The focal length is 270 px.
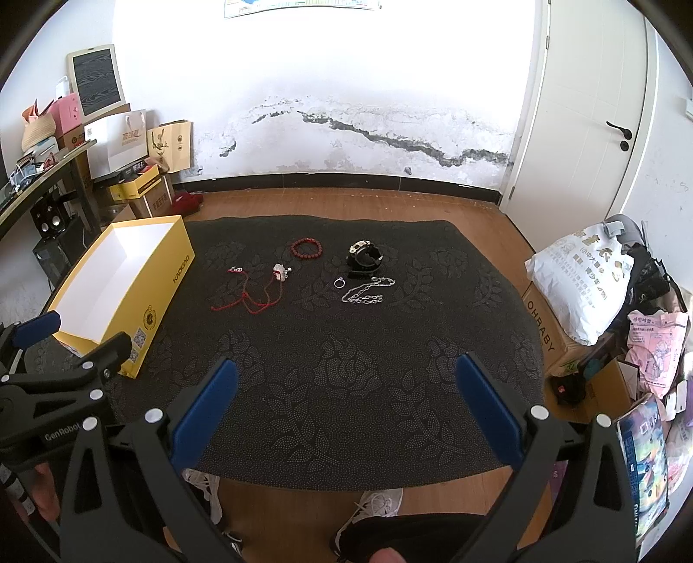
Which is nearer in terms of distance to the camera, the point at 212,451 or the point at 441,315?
the point at 212,451

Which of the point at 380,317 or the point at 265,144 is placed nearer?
the point at 380,317

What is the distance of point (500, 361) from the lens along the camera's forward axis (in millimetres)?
376

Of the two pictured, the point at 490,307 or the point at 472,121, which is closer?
the point at 490,307

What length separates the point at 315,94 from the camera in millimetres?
1285

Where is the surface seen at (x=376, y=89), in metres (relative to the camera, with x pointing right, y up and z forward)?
(0.169, 1.163, 1.273)

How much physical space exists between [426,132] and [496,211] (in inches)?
30.64

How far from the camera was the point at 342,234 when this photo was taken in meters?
0.59

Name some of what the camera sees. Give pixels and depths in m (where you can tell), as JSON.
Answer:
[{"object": "table", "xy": [346, 381], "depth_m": 0.353}, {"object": "yellow box", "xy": [147, 285], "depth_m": 0.348}, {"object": "silver chain", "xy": [361, 288]}, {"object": "red bead bracelet", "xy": [306, 249]}, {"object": "cardboard carton", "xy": [539, 323]}]

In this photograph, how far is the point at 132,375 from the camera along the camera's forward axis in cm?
30.2

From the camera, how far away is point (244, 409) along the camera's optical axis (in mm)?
312

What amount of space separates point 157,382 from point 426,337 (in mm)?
439

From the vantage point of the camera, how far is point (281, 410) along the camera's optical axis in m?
0.32

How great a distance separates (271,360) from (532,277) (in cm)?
89.8

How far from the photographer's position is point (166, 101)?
1.14m

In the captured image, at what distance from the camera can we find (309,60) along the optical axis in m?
1.13

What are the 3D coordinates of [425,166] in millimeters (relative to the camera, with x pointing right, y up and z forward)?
(526, 797, 1626)

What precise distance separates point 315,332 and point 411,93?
157.2 cm
